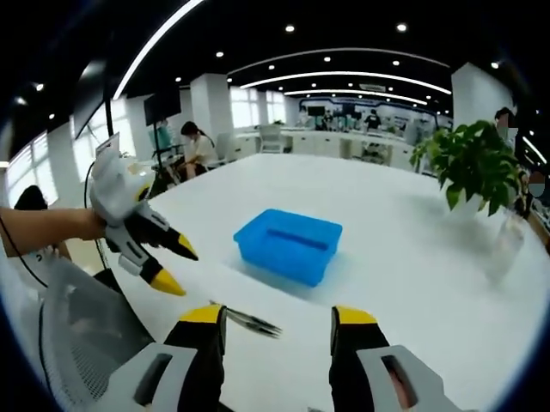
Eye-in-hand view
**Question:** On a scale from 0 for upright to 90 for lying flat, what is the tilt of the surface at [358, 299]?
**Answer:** about 90°

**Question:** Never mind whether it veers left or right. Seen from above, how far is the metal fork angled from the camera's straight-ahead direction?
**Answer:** about 60°

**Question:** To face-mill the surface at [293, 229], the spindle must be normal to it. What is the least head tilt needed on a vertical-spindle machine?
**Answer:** about 79°

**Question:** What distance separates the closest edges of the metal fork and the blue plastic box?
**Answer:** about 8.2 centimetres

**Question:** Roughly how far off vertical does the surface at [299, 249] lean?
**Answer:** about 89°

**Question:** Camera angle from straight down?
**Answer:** about 63°

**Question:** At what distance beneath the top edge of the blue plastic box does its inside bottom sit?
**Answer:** about 5.0 centimetres

